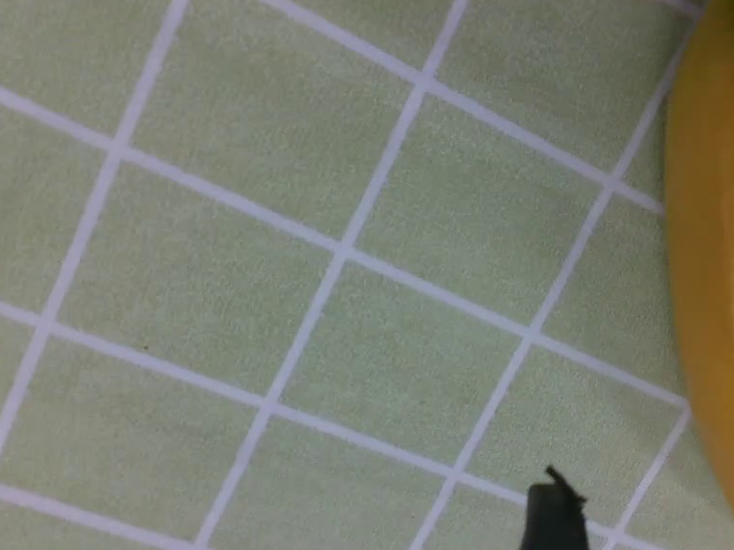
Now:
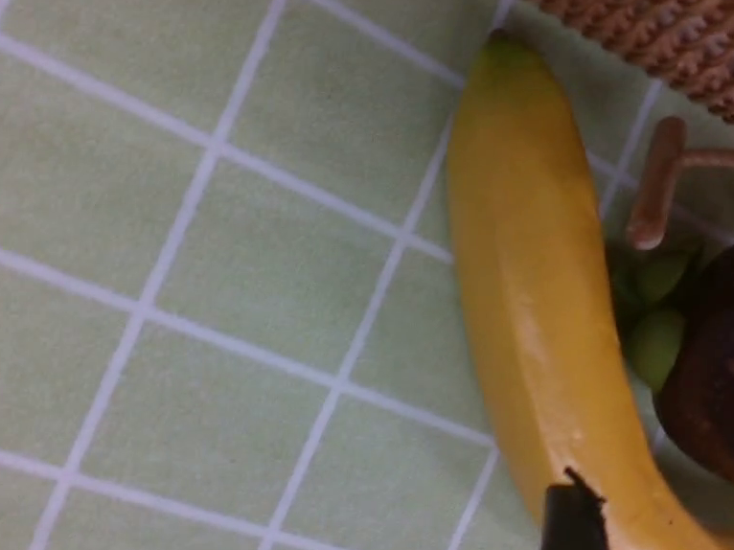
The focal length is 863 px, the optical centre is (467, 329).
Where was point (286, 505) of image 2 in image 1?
[471, 448]
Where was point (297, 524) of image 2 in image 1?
[480, 467]
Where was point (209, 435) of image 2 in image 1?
[399, 377]
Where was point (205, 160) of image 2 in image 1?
[412, 97]
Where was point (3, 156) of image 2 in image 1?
[216, 90]
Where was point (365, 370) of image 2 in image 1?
[558, 322]
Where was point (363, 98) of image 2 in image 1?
[584, 28]
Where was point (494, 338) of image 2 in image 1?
[705, 307]
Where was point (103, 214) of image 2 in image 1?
[310, 152]
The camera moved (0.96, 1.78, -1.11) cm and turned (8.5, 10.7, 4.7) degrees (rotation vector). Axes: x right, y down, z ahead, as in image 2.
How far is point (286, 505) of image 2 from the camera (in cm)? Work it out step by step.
Match in image 1: (471, 448)
Lens distortion: small
Corrected for the turn = (471, 448) rotated by (-8.5, -10.7, -4.7) degrees = (321, 592)
Parallax in y = 592 - 505 = 87 px
Pixels from centre = 592 - 329 = 263 px
Depth = (focal length * move down - pixels from centre * move ahead) / parallax = (863 * 1.78 - 263 * (-1.11)) / 87 = (1536.14 - (-291.93)) / 87 = 1828.07 / 87 = 21.0 cm
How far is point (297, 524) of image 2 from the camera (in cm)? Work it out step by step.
Match in image 1: (480, 467)
Lens distortion: small
Corrected for the turn = (480, 467) rotated by (-8.5, -10.7, -4.7) degrees = (332, 611)
Parallax in y = 611 - 524 = 87 px
Pixels from centre = 611 - 329 = 282 px
Depth = (focal length * move down - pixels from centre * move ahead) / parallax = (863 * 1.78 - 282 * (-1.11)) / 87 = (1536.14 - (-313.02)) / 87 = 1849.16 / 87 = 21.3 cm
